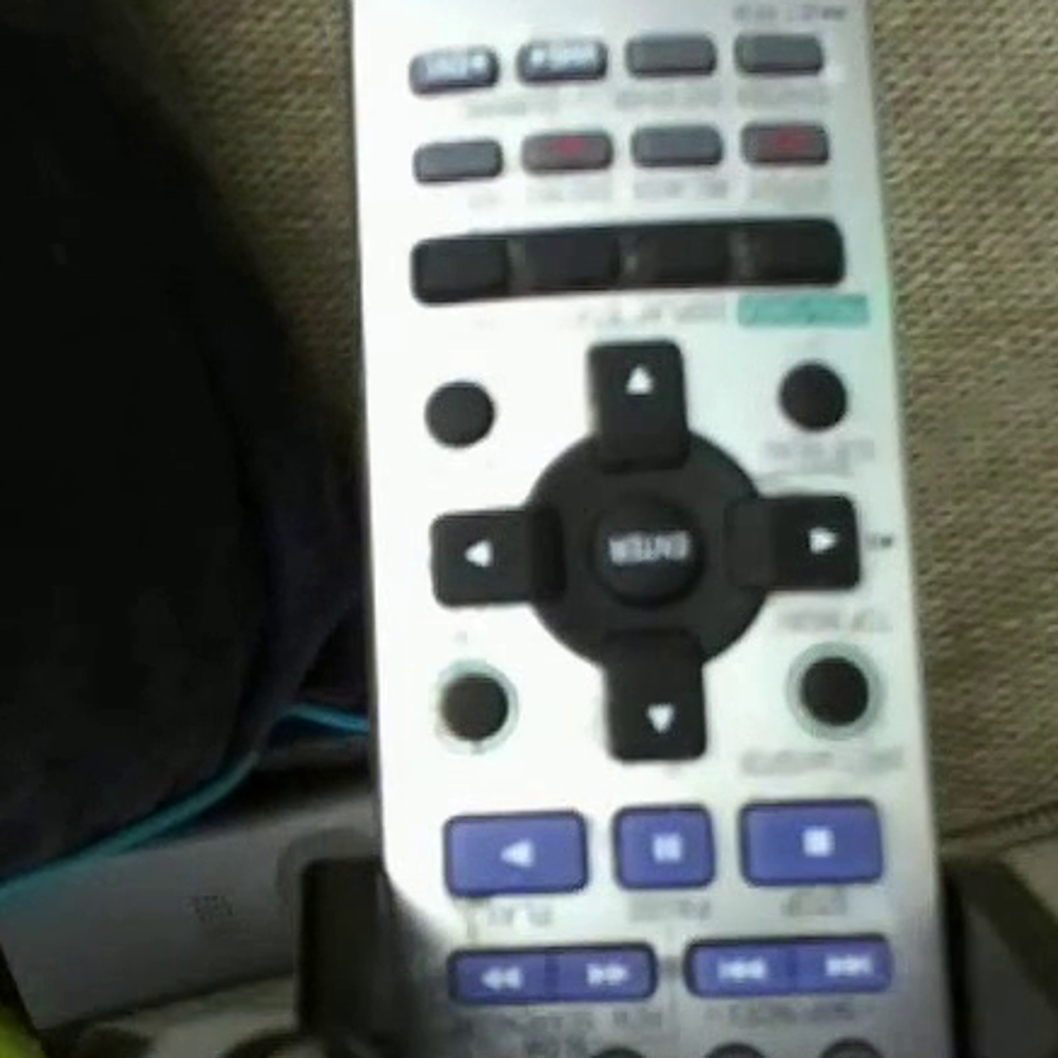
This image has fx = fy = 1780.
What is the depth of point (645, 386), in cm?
17.1
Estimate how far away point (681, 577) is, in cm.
16.8
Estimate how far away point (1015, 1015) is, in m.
0.14
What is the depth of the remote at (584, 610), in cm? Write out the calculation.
True span: about 5.1 cm
Edge pixels: (373, 627), (914, 585)
Apparent span = sqrt((914 - 373)^2 + (627 - 585)^2) = 543 px
Depth = focal length * true span / apparent span = 1780 * 5.1 / 543 = 16.7 cm
